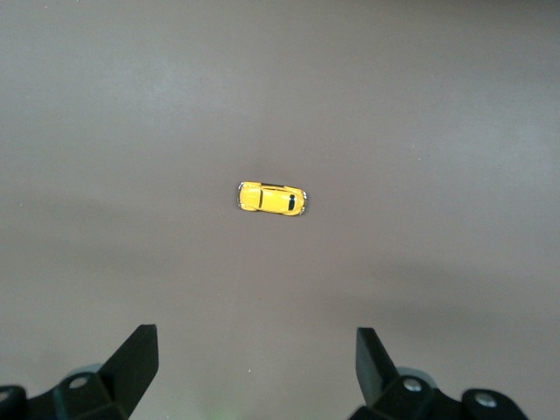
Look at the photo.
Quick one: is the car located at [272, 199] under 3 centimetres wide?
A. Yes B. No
B
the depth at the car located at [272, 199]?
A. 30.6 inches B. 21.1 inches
B
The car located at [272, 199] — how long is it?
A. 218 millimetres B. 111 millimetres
B
